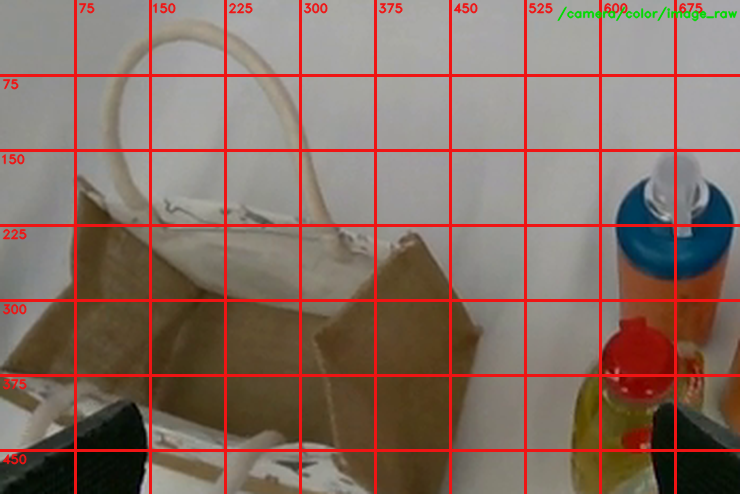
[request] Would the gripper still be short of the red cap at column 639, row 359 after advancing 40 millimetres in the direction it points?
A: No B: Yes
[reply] B: Yes
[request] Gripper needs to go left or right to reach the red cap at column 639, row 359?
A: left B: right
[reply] B: right
